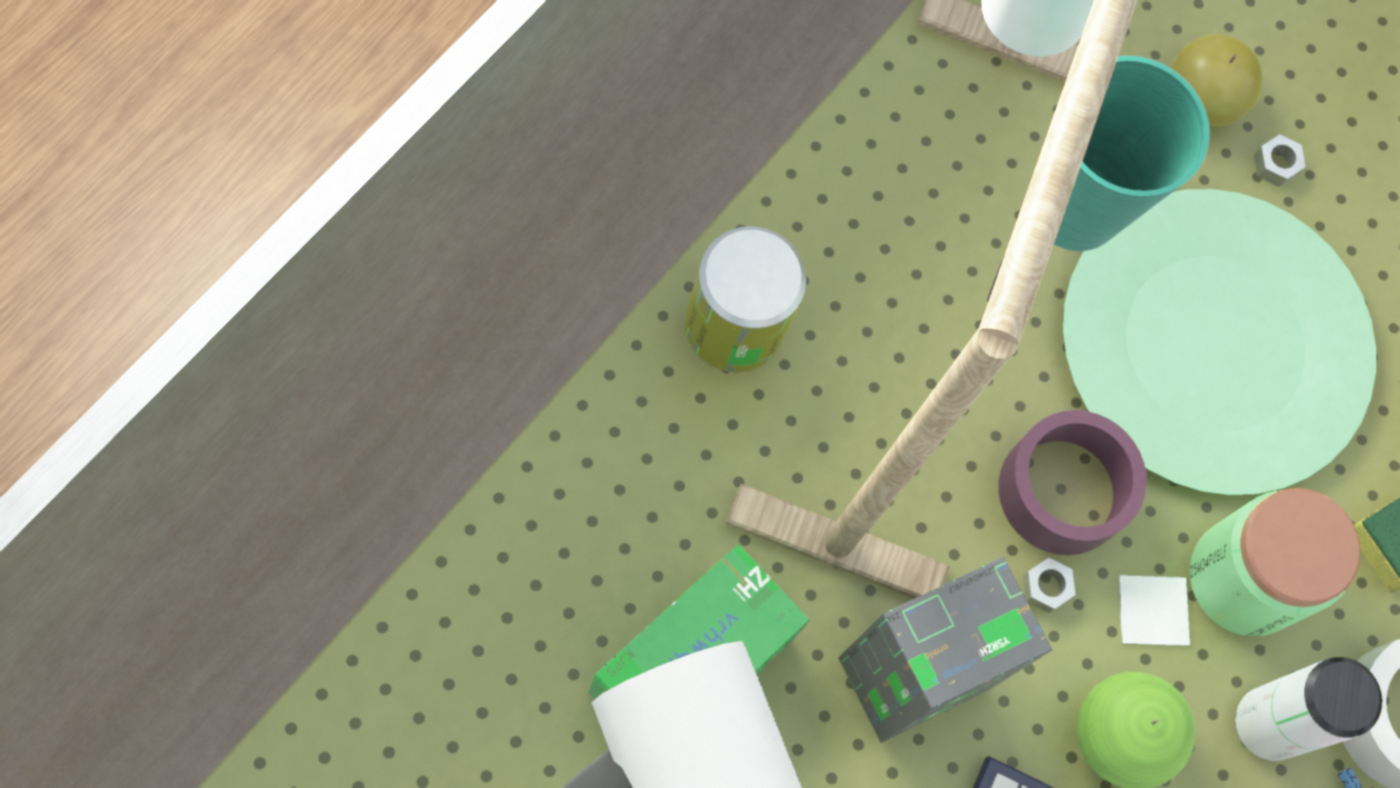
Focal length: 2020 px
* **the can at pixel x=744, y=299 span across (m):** 0.07
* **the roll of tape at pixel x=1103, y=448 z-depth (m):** 1.47
